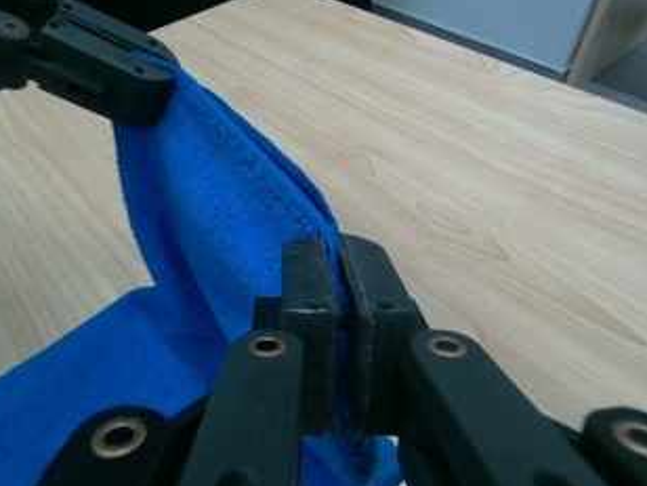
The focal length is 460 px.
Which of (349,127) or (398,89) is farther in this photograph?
(398,89)

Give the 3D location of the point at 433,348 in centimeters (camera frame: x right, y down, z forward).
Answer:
(1.6, 1.5, 6.8)

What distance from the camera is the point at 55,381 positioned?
0.663 feet

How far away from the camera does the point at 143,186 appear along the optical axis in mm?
174

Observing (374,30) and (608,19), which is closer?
(374,30)

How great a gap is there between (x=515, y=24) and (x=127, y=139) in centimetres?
151.9

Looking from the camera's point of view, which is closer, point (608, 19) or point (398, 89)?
point (398, 89)

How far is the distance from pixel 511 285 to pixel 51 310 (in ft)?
0.810

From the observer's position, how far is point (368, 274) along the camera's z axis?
3.42 inches

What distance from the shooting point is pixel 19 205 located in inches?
11.54

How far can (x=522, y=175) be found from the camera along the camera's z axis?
303mm

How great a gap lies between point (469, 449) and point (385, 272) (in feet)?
0.135

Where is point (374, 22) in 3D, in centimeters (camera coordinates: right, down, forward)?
(5.1, -22.1, 46.0)

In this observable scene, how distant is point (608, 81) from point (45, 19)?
1.684 meters

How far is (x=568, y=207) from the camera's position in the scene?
284mm

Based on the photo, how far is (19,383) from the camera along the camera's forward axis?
7.86 inches

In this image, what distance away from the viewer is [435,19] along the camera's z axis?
1.593 meters

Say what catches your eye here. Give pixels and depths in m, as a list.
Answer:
- blue cloth (206, 217): 0.143 m
